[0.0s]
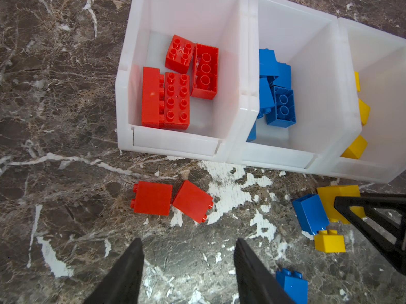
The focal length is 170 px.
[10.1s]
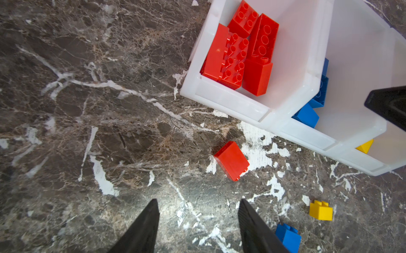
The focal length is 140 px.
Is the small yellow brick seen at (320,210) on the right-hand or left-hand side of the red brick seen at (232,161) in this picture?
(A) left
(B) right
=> B
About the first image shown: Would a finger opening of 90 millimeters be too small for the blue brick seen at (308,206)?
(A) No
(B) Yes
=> A
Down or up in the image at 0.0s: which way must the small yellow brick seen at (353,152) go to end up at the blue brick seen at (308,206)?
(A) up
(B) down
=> B
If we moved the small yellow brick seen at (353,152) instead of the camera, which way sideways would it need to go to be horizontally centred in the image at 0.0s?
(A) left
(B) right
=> A
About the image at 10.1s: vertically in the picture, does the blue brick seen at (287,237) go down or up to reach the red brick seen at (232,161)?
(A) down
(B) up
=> B
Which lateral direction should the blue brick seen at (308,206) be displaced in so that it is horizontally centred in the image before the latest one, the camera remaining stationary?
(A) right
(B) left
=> B
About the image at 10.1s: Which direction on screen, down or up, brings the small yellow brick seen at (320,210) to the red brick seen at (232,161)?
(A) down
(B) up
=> B
